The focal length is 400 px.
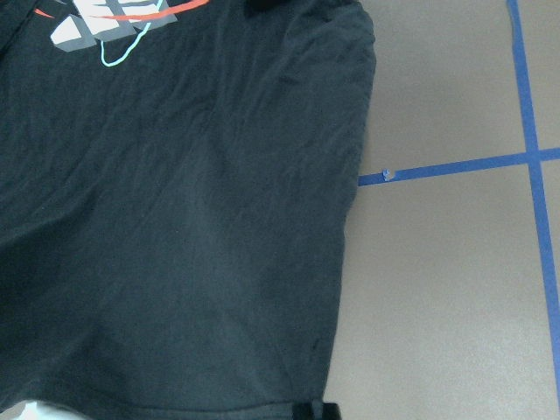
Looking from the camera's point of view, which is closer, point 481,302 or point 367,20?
point 481,302

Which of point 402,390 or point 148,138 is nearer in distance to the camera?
point 402,390

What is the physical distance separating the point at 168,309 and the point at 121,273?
7.0 cm

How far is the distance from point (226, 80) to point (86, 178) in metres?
0.194

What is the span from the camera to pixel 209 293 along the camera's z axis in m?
0.393

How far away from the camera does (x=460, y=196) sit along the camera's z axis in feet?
1.213

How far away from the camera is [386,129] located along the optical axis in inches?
15.26

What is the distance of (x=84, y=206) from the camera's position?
0.454m

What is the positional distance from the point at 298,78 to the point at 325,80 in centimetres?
2.8

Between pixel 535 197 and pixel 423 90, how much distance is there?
5.42 inches

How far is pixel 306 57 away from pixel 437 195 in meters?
0.184

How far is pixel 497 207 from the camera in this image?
361 millimetres

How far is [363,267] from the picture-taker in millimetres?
389

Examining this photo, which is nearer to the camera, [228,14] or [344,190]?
[344,190]

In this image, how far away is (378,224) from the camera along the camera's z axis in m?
0.386

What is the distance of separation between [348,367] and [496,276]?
6.31 inches

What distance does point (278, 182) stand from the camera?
40.2cm

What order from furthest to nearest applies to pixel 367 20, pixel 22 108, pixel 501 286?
pixel 22 108, pixel 367 20, pixel 501 286

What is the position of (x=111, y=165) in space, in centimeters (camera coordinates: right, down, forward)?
(-18.9, -4.8, 45.2)

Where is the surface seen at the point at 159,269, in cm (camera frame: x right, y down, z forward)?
(-12.5, 6.2, 41.6)

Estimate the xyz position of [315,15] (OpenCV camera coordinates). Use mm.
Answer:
(34, -192, 402)

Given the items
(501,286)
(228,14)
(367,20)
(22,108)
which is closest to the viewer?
(501,286)

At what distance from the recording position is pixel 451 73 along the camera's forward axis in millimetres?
374
